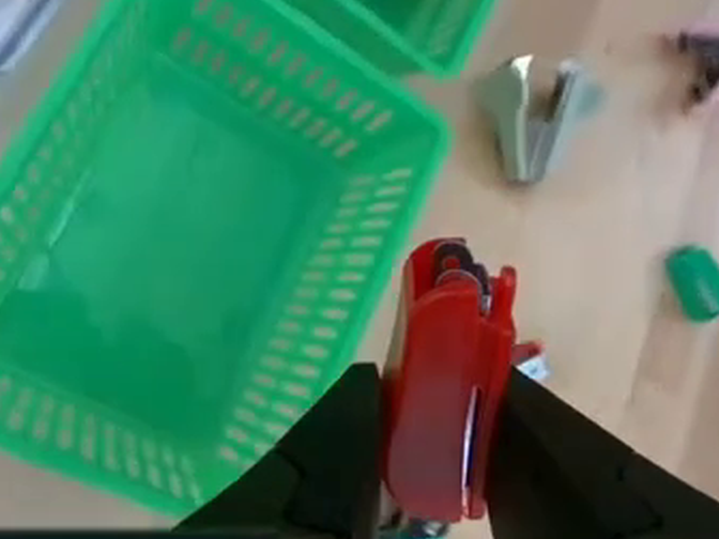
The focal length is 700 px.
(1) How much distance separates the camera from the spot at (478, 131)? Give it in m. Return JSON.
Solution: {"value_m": 0.325}
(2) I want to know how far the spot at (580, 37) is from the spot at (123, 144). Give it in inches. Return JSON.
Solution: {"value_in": 9.4}
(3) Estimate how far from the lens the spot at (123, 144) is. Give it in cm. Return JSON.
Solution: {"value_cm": 25.4}
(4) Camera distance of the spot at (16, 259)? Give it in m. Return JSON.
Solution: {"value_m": 0.225}
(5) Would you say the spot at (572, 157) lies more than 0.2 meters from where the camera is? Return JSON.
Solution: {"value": true}
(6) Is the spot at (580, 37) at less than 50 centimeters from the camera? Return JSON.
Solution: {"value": true}
